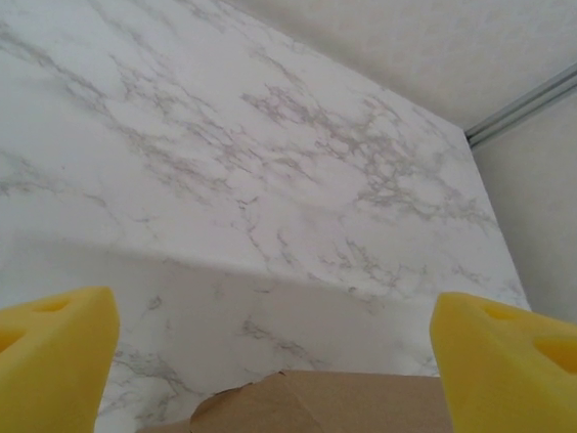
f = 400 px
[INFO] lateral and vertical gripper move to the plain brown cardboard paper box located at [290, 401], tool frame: right: 6 millimetres, down: 76 millimetres
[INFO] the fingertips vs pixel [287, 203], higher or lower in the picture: lower
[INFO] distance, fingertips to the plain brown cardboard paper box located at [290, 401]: 80 millimetres
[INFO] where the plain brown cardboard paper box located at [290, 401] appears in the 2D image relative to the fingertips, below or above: below
